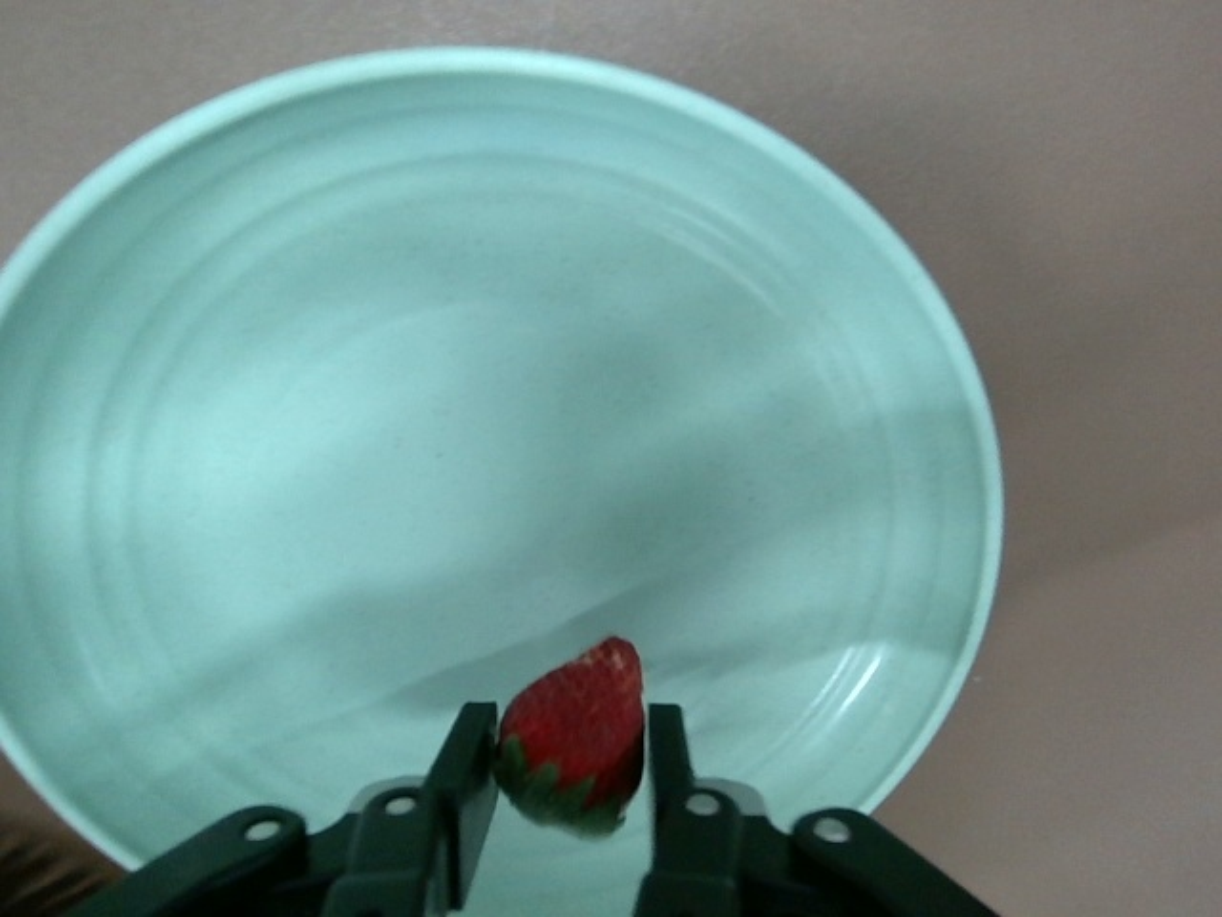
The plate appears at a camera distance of 135 mm.
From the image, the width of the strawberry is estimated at 28 mm.
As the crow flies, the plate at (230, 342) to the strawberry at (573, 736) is 97 mm.
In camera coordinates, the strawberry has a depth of 140 mm.
